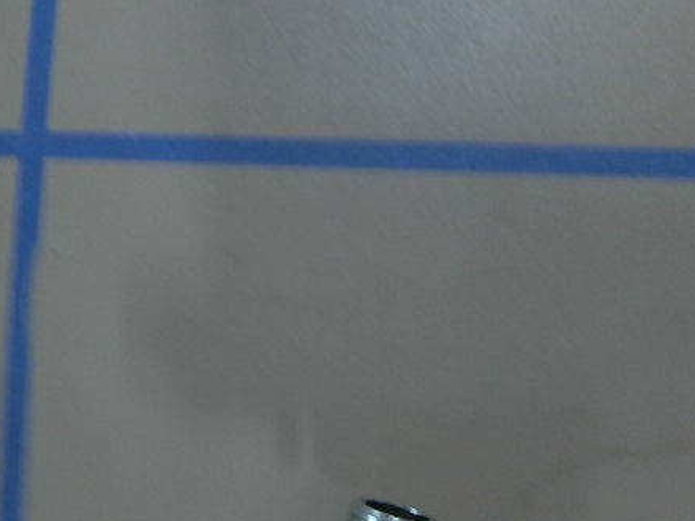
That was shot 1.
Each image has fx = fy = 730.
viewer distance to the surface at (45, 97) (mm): 272
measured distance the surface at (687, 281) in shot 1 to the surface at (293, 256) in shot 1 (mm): 137
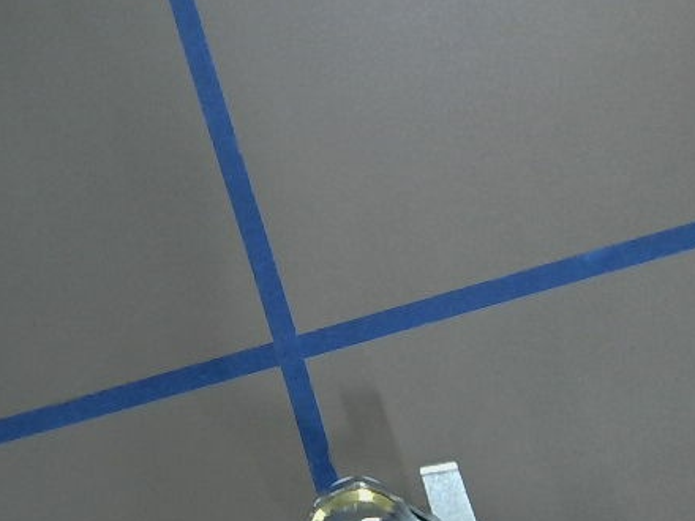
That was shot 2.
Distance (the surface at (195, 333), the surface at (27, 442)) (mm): 83
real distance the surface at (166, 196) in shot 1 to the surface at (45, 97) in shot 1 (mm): 61
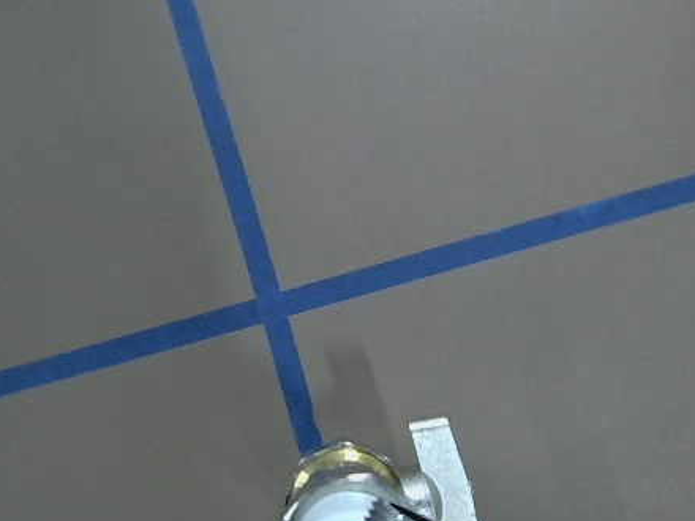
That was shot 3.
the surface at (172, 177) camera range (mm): 282
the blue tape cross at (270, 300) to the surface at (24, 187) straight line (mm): 107
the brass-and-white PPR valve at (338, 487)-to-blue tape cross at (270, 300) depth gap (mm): 74
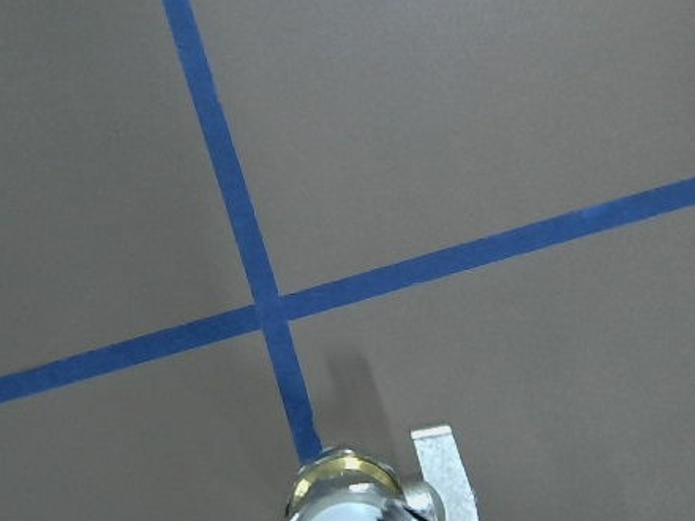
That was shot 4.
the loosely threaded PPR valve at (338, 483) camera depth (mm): 230
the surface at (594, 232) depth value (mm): 282
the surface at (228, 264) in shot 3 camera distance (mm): 281
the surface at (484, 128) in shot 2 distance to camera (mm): 298
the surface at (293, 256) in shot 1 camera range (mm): 263
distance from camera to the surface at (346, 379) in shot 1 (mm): 259
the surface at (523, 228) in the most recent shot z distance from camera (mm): 281
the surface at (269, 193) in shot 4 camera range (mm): 278
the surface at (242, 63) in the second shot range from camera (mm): 299
